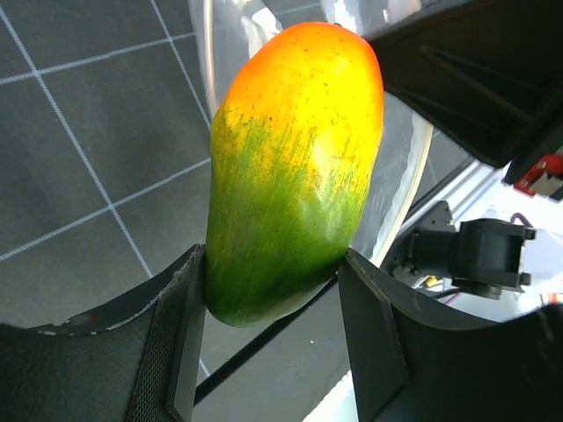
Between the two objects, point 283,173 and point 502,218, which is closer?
point 283,173

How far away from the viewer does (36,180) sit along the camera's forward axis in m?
0.247

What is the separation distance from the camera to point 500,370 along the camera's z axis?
0.046 meters

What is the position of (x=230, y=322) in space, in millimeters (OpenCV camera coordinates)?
(-20, 41, 131)

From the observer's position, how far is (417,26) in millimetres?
124

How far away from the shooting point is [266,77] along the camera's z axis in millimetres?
110

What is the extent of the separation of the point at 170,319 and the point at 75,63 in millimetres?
255

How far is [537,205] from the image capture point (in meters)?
0.635

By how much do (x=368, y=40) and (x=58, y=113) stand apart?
23.1 centimetres

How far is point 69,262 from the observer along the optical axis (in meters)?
0.259

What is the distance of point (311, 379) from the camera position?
1.274ft

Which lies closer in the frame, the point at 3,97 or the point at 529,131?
the point at 529,131

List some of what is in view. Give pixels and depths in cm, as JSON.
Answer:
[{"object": "mango", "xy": [290, 176], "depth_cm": 10.9}]

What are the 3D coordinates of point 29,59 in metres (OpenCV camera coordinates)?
(-0.181, -0.110, 0.244)

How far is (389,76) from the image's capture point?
14.4cm

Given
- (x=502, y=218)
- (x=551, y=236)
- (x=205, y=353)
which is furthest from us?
(x=502, y=218)

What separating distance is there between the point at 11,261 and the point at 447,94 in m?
0.286

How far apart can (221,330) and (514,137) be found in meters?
0.287
